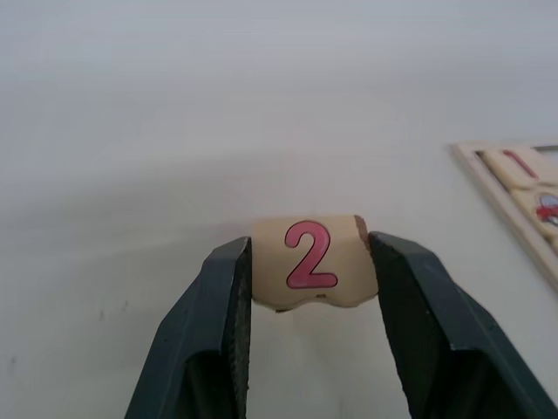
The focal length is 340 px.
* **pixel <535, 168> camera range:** 173 mm
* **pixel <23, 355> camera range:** 92 mm
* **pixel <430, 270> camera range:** 71 mm
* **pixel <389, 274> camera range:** 85 mm
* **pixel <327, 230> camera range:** 101 mm
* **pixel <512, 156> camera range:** 177 mm
